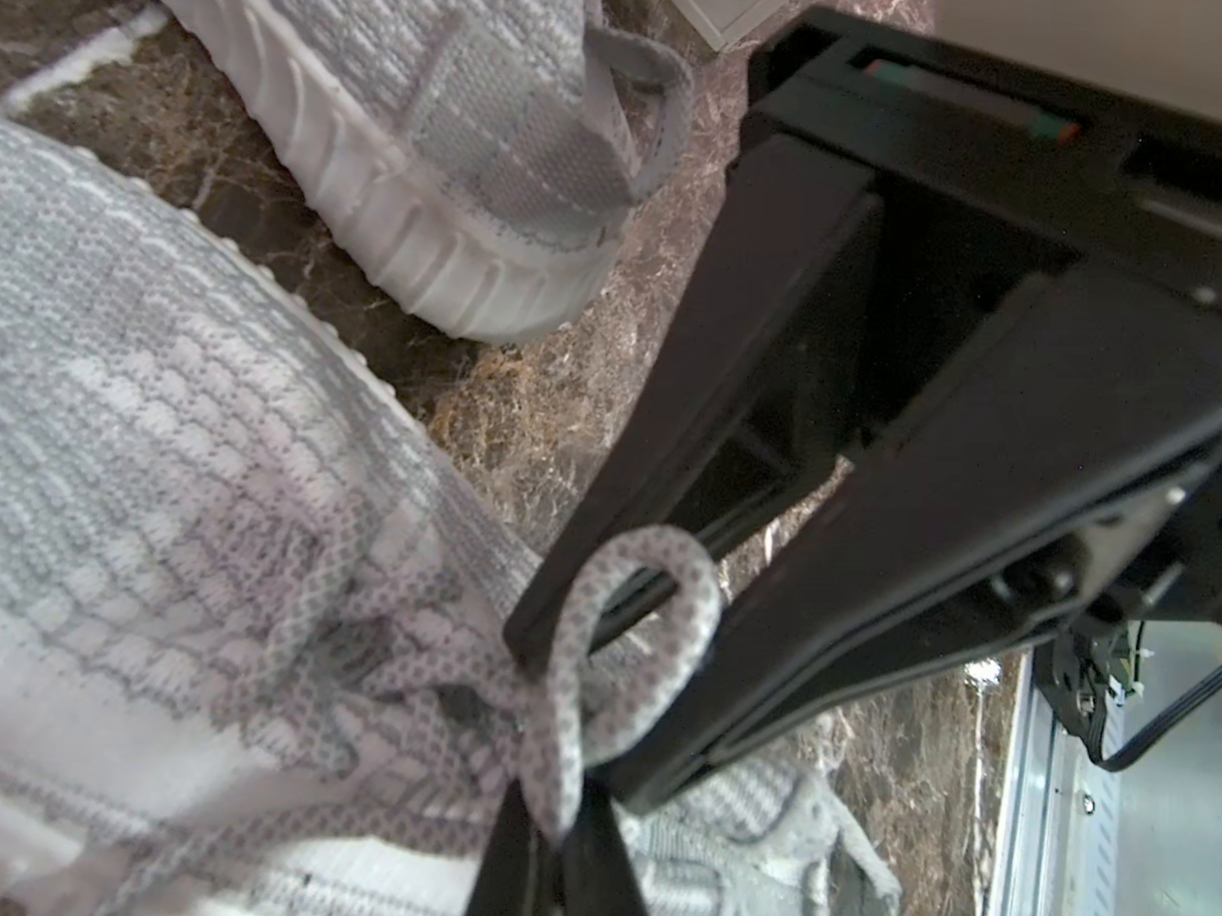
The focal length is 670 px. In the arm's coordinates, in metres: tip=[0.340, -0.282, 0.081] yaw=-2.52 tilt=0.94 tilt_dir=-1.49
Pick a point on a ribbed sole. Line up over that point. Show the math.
Ribbed sole: pixel (488, 287)
Going straight down, the gripper lands at: (380, 754)
Offset right in the image ≈ 0.004 m
Offset up in the image ≈ 0.093 m
Image right, in the arm's axes = (cos(yaw), sin(yaw)) = (cos(-2.52), sin(-2.52)) = (-0.813, -0.582)
Image up, in the arm's axes = (-sin(yaw), cos(yaw)) = (0.582, -0.813)
Move = offset right × image right + offset up × image up = 0.004 × (-0.813, -0.582) + 0.093 × (0.582, -0.813) = (0.051, -0.078) m
New position = tip + move = (0.340, -0.282) + (0.051, -0.078) = (0.391, -0.360) m
Length of the move = √(0.051² + (-0.078)²) = 0.093 m
Lined up already (within 0.02 m)? 0.093 ≥ 0.02, so no
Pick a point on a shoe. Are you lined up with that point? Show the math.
Shoe: pixel (88, 561)
Going straight down, the gripper lands at: (380, 754)
Offset right in the image ≈ -0.060 m
Offset up in the image ≈ 0.032 m
Image right, in the arm's axes = (cos(yaw), sin(yaw)) = (cos(-2.52), sin(-2.52)) = (-0.813, -0.582)
Image up, in the arm's axes = (-sin(yaw), cos(yaw)) = (0.582, -0.813)
Move = offset right × image right + offset up × image up = -0.060 × (-0.813, -0.582) + 0.032 × (0.582, -0.813) = (0.067, 0.009) m
New position = tip + move = (0.340, -0.282) + (0.067, 0.009) = (0.407, -0.273) m
Length of the move = √(0.067² + 0.009²) = 0.068 m
Lined up (within 0.02 m)? 0.068 ≥ 0.02, so no
